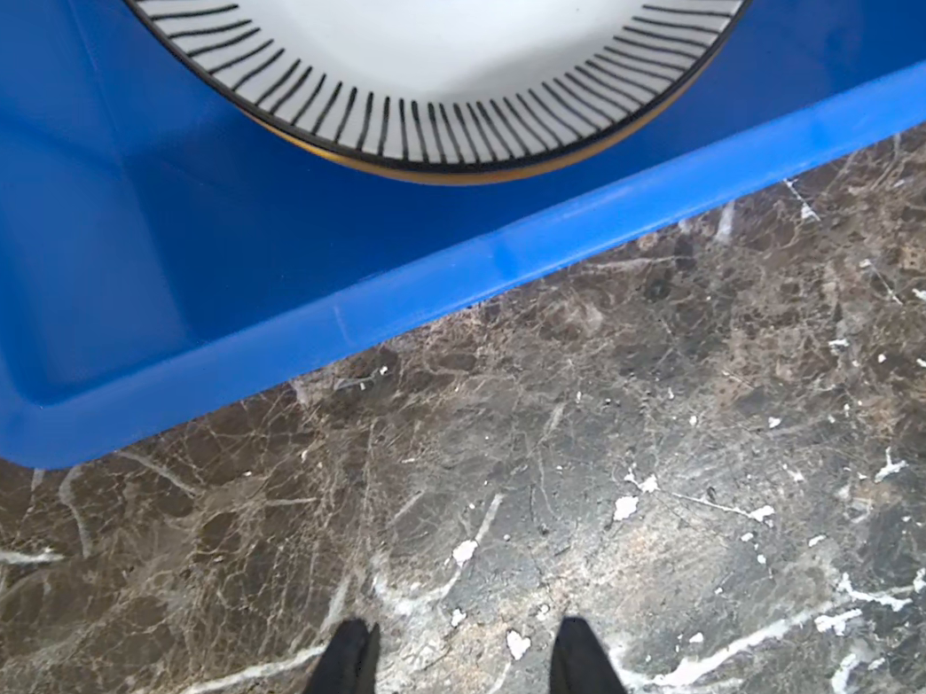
fingers -> the striped-rim plate @ (446, 53): lateral, vertical, depth (cm)? Digits only. Count left and down and forward as positive. Answer: (+0.2, -7.4, +13.3)
